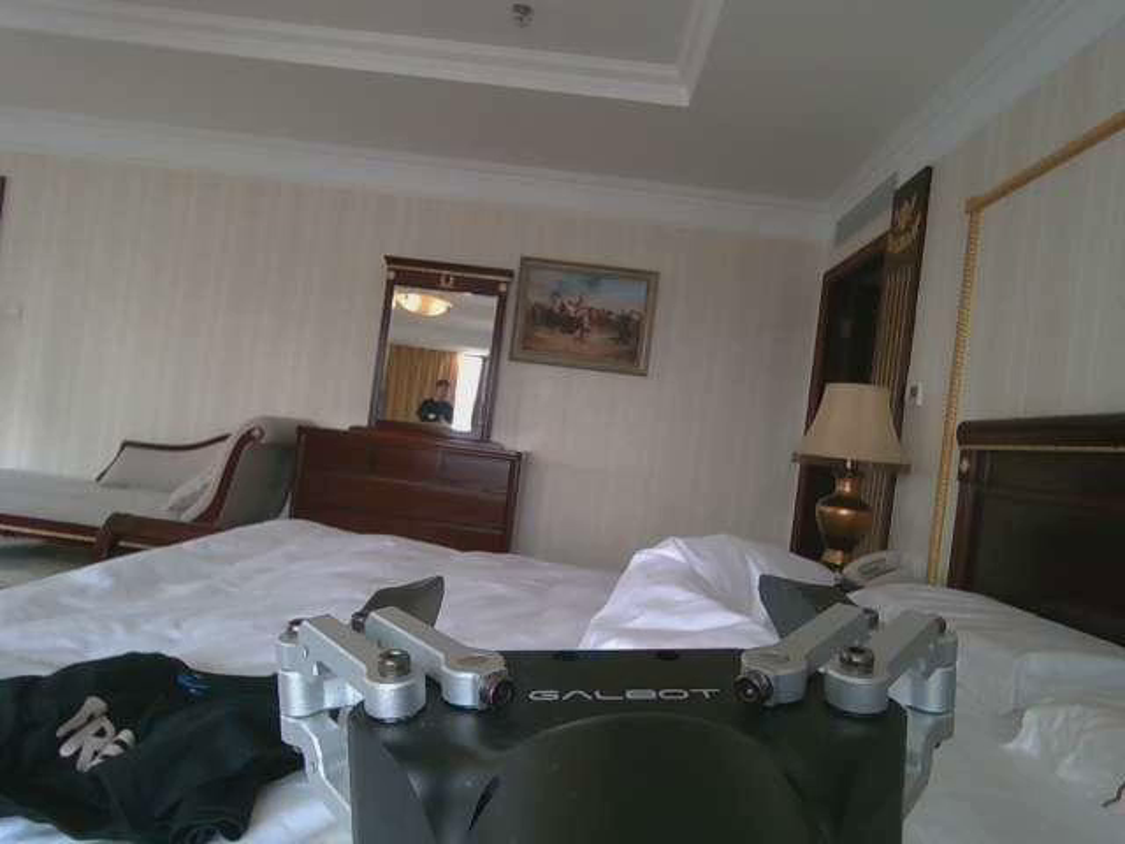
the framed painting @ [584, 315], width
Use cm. 75.1cm
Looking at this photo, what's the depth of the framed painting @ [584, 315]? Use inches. 153.7in
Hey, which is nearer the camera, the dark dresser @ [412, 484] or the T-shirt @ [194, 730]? the T-shirt
